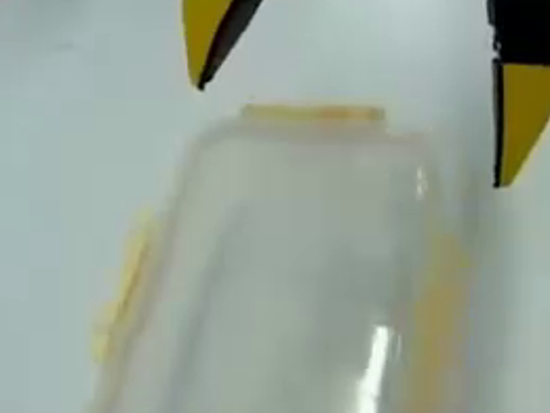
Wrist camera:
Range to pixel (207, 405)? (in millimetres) Approximately 191mm.
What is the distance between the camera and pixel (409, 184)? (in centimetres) Approximately 24.2cm.
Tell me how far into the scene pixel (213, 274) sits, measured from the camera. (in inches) Approximately 9.1in.
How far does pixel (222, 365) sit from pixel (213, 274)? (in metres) Approximately 0.050m.
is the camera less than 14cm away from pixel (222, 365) No.
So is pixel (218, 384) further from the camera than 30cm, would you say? No.
